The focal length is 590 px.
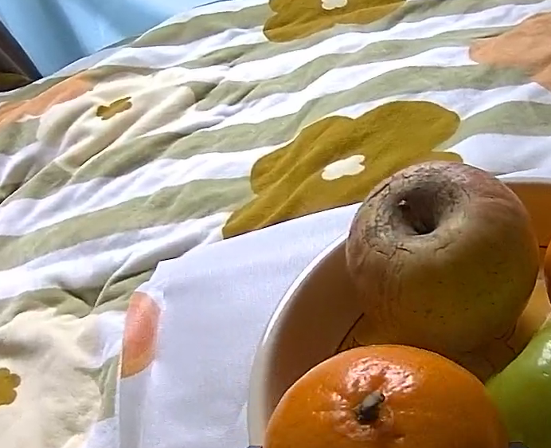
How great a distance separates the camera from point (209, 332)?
277mm

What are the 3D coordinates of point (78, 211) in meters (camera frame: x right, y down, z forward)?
(-0.269, -0.024, 0.782)

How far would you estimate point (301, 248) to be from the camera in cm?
31.5

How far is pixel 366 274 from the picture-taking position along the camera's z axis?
204 millimetres

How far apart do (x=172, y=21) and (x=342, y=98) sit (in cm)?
55.4

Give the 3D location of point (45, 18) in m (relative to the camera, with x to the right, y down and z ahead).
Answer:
(-0.621, -0.554, 1.434)

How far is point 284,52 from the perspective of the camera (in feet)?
3.202

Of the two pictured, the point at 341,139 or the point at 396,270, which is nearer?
the point at 396,270

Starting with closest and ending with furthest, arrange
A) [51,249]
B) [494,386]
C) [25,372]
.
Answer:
[494,386] < [25,372] < [51,249]

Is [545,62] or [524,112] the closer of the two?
[524,112]

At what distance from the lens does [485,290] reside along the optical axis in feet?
0.613

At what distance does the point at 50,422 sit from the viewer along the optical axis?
509 millimetres

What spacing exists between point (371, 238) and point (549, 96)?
58.3 centimetres

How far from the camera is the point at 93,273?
26.37 inches

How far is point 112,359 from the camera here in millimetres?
545

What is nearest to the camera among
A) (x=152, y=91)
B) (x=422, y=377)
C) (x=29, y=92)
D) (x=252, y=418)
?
(x=422, y=377)

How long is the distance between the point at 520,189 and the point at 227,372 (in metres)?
0.152

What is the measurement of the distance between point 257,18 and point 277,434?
1.075 metres

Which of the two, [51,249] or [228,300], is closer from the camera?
[228,300]

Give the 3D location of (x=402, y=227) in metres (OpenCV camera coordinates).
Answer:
(0.044, 0.001, 0.205)

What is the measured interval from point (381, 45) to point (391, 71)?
0.116 metres

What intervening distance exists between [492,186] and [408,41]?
0.743 metres

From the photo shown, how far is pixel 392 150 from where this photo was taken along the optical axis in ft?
2.163
